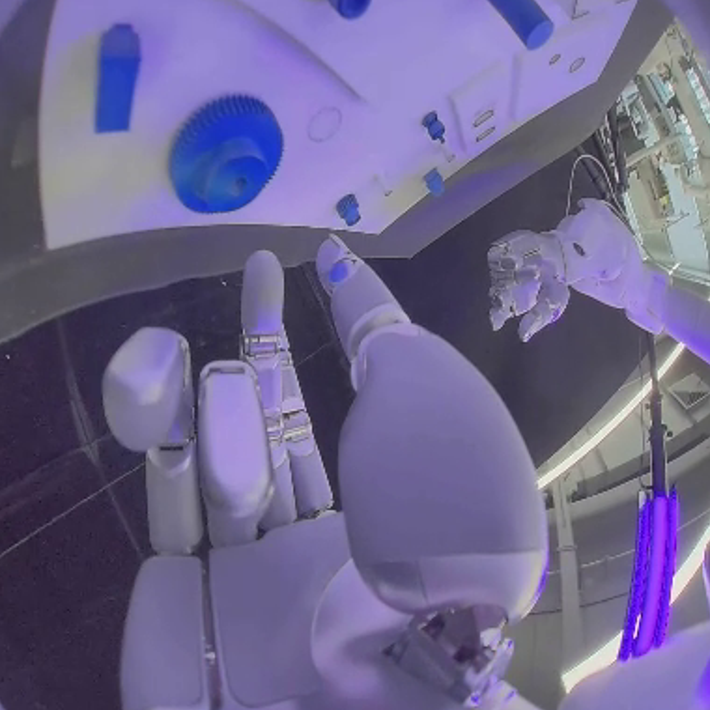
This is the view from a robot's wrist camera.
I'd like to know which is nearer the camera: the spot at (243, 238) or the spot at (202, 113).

spot at (202, 113)

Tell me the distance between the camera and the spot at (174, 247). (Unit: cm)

15

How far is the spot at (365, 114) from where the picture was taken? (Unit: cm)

14

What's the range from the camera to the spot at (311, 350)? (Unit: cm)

86

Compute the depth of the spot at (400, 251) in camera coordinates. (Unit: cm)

63

